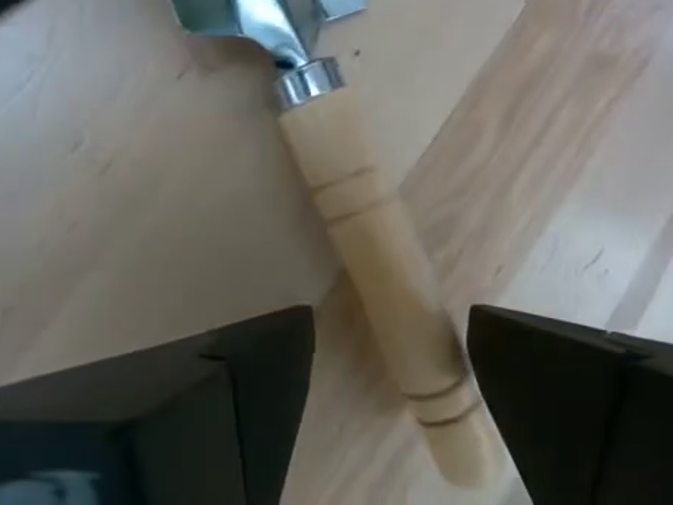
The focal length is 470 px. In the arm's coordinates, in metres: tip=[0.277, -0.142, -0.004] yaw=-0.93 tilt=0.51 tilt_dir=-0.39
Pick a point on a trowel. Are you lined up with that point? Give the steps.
Trowel: pixel (273, 10)
Where the gripper would land: (393, 329)
Offset right in the picture ≈ -0.027 m
Offset up in the picture ≈ 0.066 m
Picture right, in the arm's axes = (cos(yaw), sin(yaw)) = (cos(-0.93), sin(-0.93)) = (0.598, -0.802)
Picture up, in the arm's axes = (-sin(yaw), cos(yaw)) = (0.802, 0.598)
Move = offset right × picture right + offset up × picture up = -0.027 × (0.598, -0.802) + 0.066 × (0.802, 0.598) = (0.037, 0.061) m
Target = tip + move = (0.277, -0.142) + (0.037, 0.061) = (0.314, -0.081) m
Length of the move = √(0.037² + 0.061²) = 0.071 m
Lined up (within 0.02 m)? 0.071 ≥ 0.02, so no
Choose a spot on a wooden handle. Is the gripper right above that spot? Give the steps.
Wooden handle: pixel (370, 226)
Where the gripper would land: (393, 329)
Offset right in the picture ≈ -0.007 m
Offset up in the picture ≈ 0.024 m
Picture right, in the arm's axes = (cos(yaw), sin(yaw)) = (cos(-0.93), sin(-0.93)) = (0.598, -0.802)
Picture up, in the arm's axes = (-sin(yaw), cos(yaw)) = (0.802, 0.598)
Move = offset right × picture right + offset up × picture up = -0.007 × (0.598, -0.802) + 0.024 × (0.802, 0.598) = (0.015, 0.020) m
Target = tip + move = (0.277, -0.142) + (0.015, 0.020) = (0.292, -0.122) m
Length of the move = √(0.015² + 0.020²) = 0.025 m
Lined up (within 0.02 m)? 0.025 ≥ 0.02, so no
